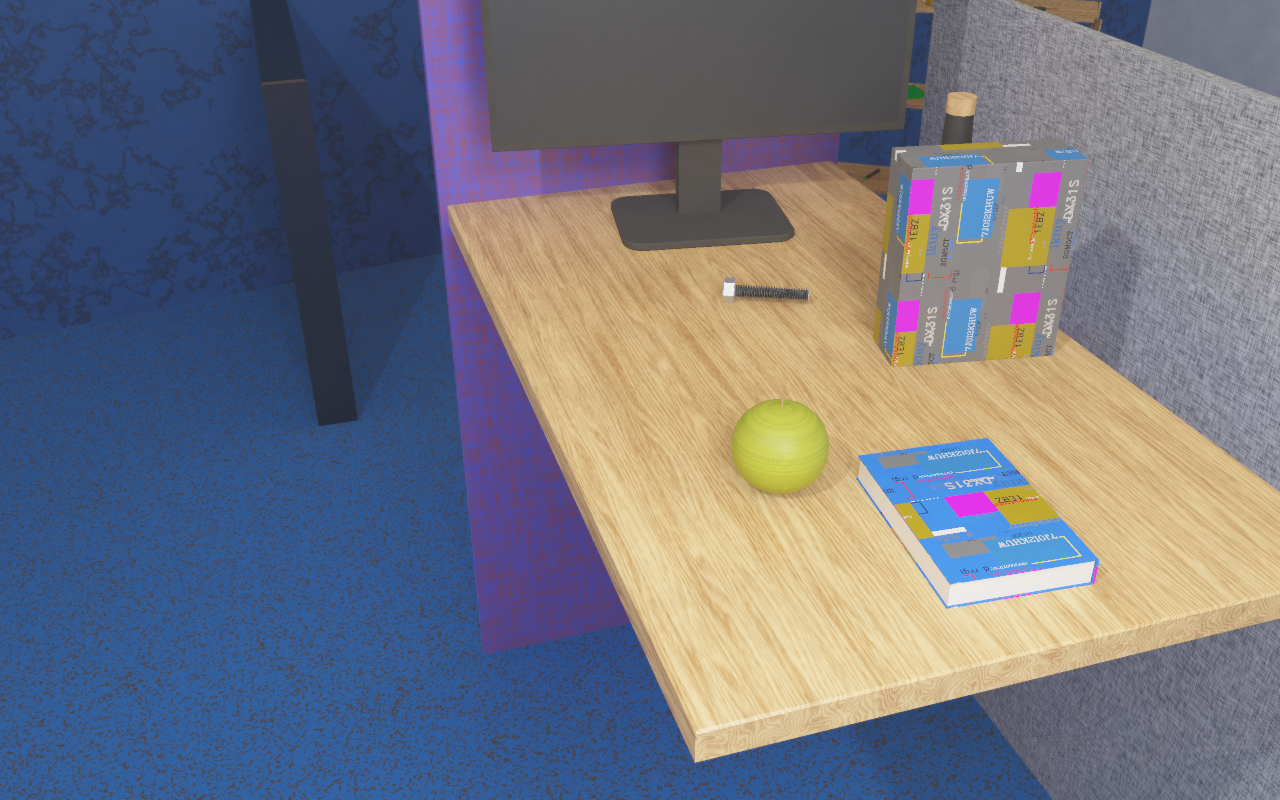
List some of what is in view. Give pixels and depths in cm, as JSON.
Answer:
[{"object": "box", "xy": [976, 250], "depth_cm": 116.5}, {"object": "monitor", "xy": [693, 92], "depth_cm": 147.2}]

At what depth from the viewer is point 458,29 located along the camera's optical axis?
151.6 cm

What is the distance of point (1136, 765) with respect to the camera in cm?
154.1

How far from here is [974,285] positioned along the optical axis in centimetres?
118.4

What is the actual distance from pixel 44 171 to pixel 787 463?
2.566m

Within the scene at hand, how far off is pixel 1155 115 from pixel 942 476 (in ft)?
1.912

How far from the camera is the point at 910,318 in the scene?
47.00 inches

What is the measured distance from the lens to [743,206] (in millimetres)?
1583

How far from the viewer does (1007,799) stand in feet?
5.741

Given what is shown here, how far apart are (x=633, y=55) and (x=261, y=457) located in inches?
58.30

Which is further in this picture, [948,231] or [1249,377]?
[1249,377]

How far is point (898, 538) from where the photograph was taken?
97.0cm

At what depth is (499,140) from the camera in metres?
1.468

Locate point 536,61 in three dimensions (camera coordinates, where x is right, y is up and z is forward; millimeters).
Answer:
(-123, 403, 1426)

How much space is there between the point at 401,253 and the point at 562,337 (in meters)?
2.271

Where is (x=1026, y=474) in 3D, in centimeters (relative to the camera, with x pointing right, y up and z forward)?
(33.9, -6.5, 105.0)

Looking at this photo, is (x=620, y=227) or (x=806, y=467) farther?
(x=620, y=227)

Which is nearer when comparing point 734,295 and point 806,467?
point 806,467
